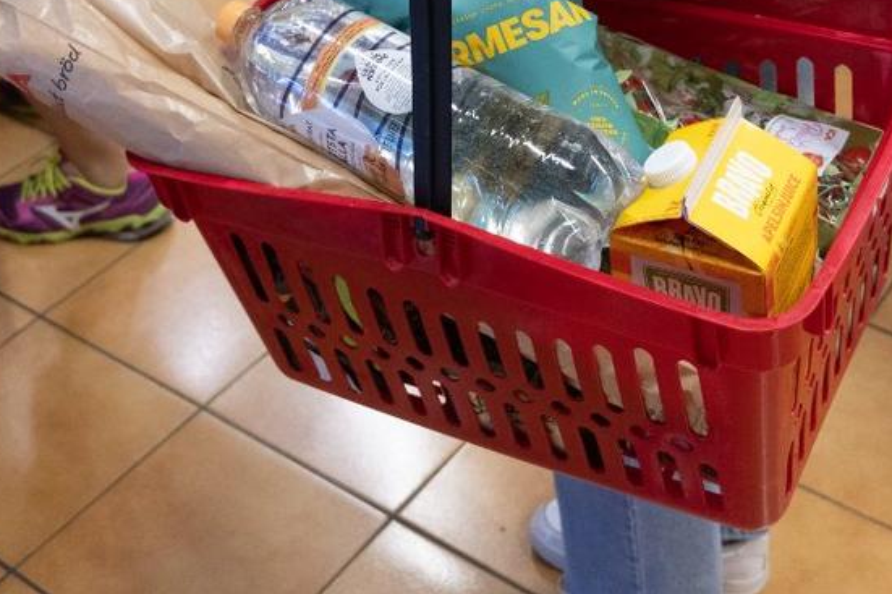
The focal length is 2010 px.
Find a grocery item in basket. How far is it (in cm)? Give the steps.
Location: (374, 123)
Opposite edges: (222, 23), (611, 217)
Size in pixels = sqrt((611 - 222)^2 + (217 - 23)^2) = 435 px
Physical size: about 28.5 cm
Depth = focal length * physical size / size in pixels = 2010 * 28.5 / 435 = 131.7 cm
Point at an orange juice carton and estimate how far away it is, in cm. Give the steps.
Location: (722, 219)
Opposite edges: (633, 284), (811, 159)
Size in pixels = sqrt((811 - 633)^2 + (284 - 159)^2) = 218 px
Physical size: about 13.1 cm
Depth = focal length * physical size / size in pixels = 2010 * 13.1 / 218 = 120.8 cm
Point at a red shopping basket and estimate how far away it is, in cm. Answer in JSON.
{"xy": [551, 313], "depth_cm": 121.2}
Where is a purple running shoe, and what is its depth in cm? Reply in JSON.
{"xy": [70, 207], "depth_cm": 270.9}
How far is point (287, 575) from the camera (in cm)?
215.3
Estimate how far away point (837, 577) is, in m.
2.109
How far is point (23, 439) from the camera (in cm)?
236.3
